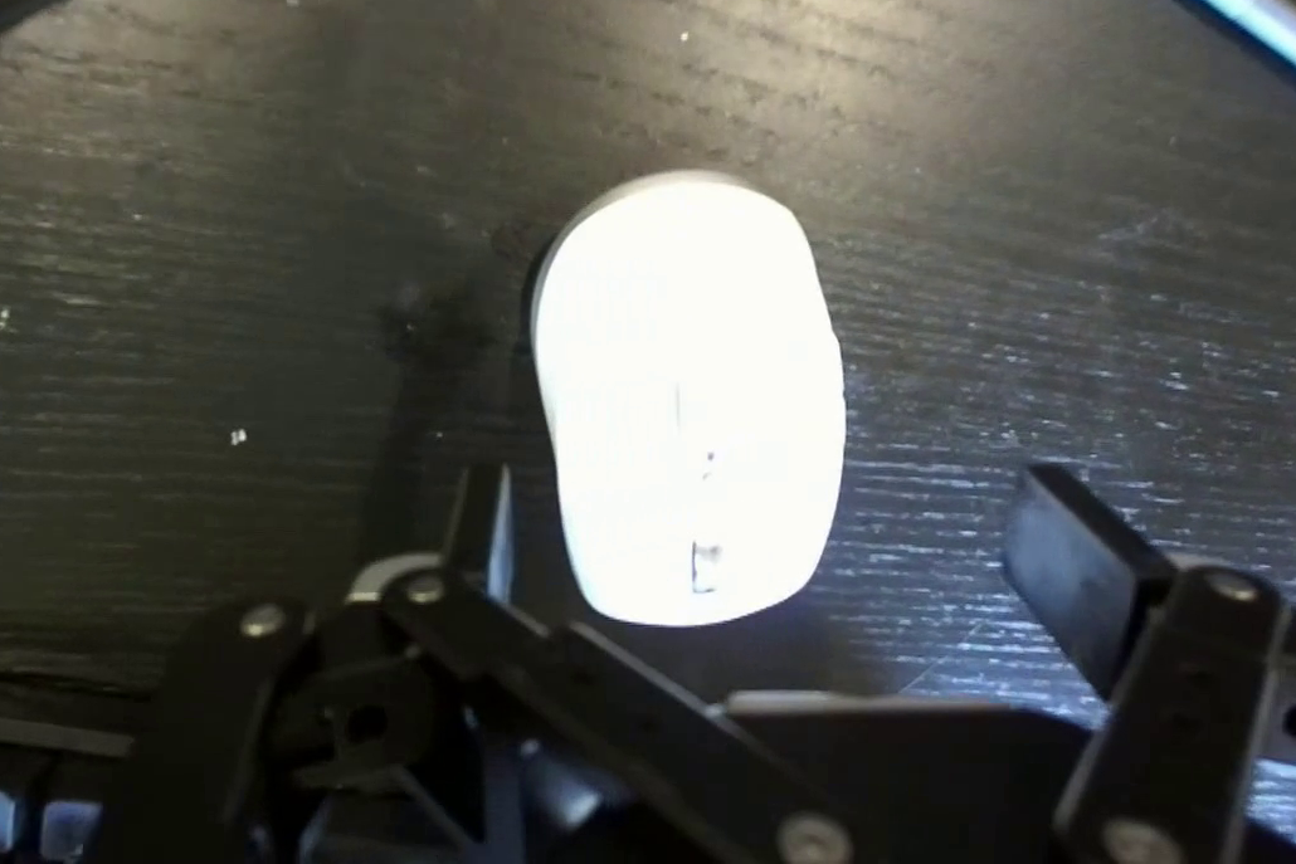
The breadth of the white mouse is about 62 millimeters.
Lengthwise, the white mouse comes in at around 95 millimeters.
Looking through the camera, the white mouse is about 185 millimeters away.
